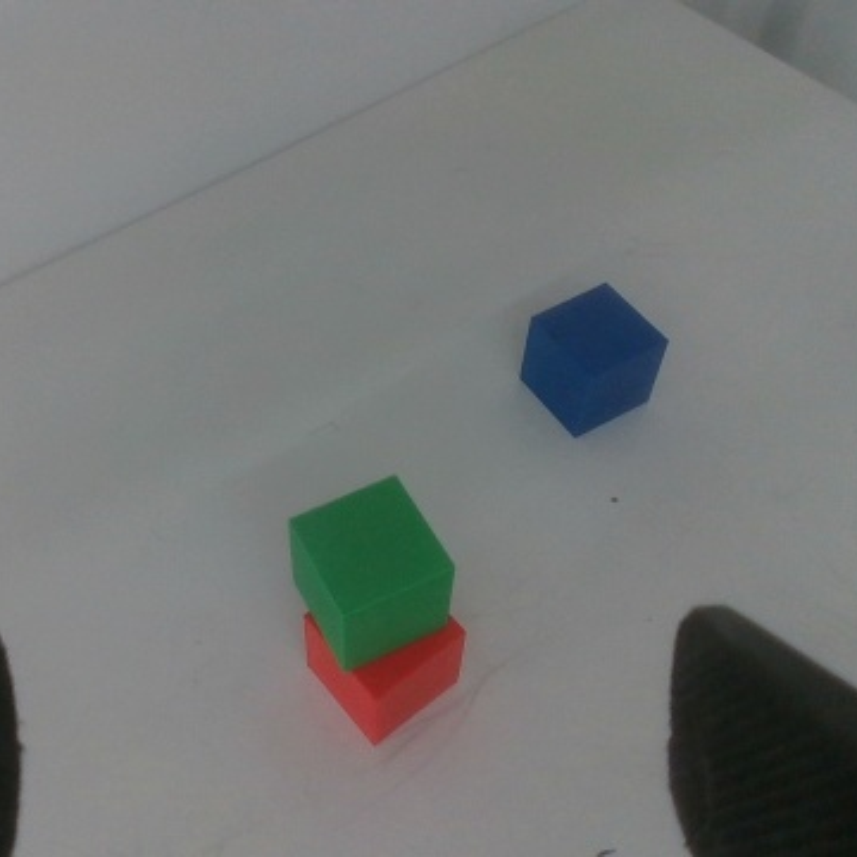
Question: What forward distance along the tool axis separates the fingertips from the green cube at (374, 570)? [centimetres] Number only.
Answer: 26.6

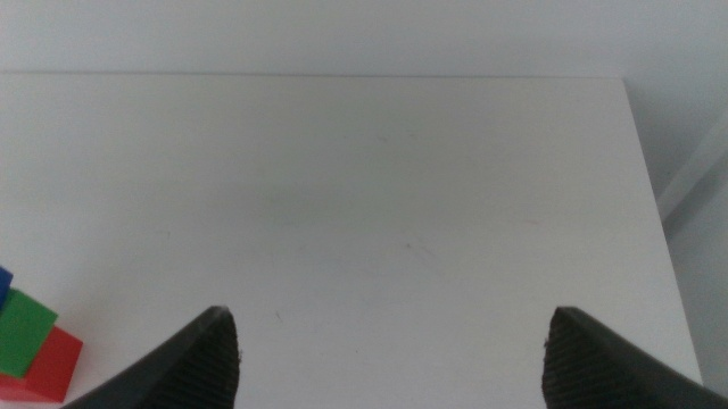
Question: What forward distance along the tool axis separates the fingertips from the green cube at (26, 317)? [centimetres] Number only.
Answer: 20.0

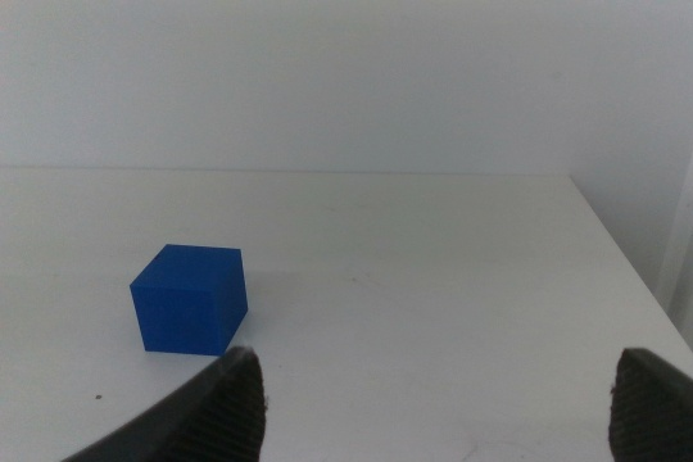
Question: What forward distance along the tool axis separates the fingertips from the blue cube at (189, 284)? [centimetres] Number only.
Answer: 21.8

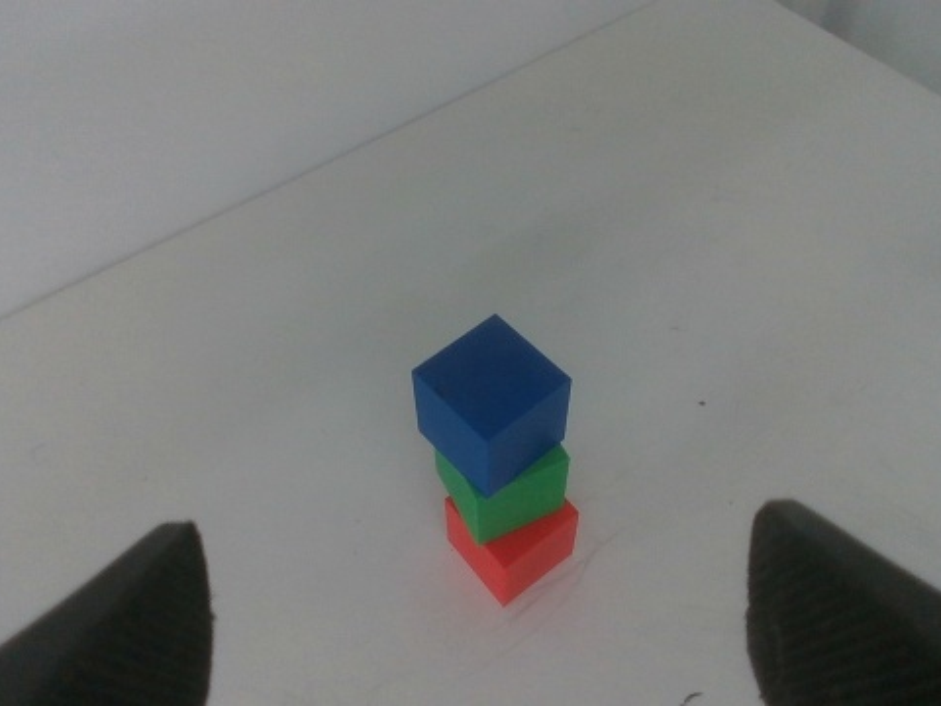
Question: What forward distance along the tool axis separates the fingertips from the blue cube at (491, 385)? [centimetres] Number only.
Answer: 24.4

